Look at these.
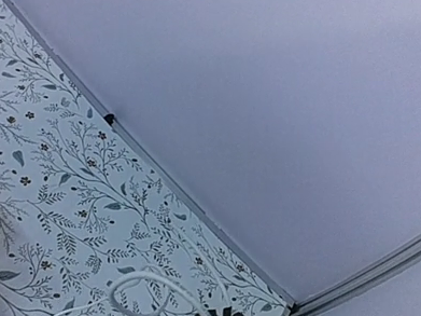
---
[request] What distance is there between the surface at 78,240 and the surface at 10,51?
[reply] 43.0 centimetres
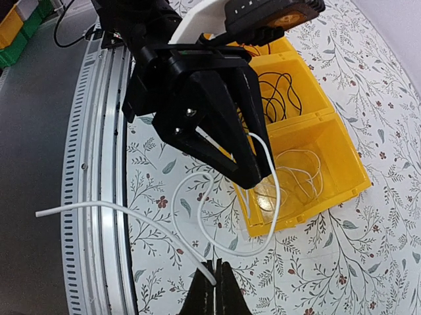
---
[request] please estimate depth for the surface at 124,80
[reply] 42.1 centimetres
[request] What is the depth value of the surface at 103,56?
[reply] 45.2 centimetres
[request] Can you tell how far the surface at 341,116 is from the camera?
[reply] 37.8 centimetres
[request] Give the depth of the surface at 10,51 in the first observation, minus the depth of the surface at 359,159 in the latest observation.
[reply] 40.3 centimetres
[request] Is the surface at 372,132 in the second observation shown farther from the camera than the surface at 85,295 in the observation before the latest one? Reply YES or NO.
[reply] NO
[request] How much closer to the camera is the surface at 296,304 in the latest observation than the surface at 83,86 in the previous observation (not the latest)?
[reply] 46.9 centimetres
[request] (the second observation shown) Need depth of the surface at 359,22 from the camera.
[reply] 49.7 centimetres
